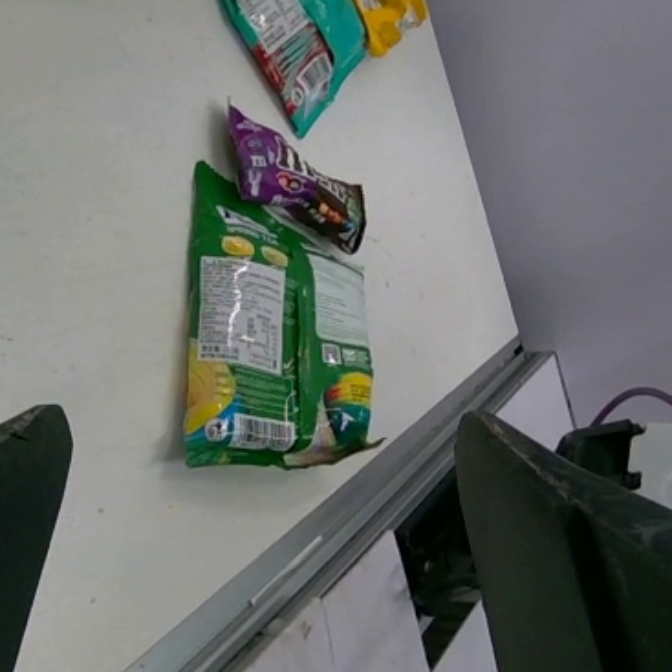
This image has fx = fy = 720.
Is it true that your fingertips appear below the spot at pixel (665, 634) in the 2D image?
no
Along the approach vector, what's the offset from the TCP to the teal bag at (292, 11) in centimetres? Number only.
37.9
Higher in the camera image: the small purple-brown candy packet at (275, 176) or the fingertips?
the small purple-brown candy packet at (275, 176)
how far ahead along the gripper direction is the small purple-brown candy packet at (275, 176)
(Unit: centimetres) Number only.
26.2
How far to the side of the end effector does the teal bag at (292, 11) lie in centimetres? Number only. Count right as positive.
0.7
